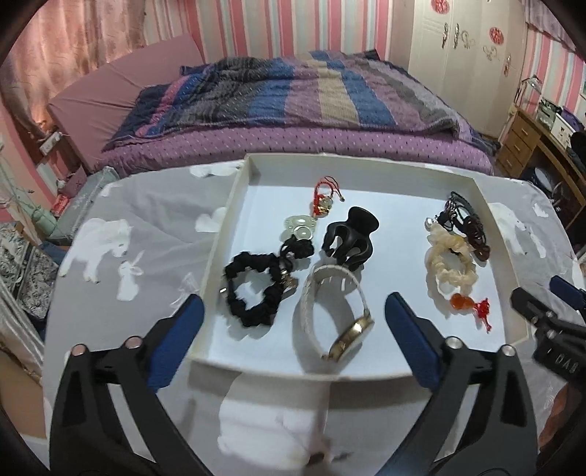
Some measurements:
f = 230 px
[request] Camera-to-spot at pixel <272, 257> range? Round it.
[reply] 20 centimeters
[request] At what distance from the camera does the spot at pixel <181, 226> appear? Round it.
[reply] 25 centimeters
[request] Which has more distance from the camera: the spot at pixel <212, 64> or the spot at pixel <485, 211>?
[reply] the spot at pixel <212, 64>
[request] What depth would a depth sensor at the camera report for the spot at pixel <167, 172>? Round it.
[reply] 32 centimeters
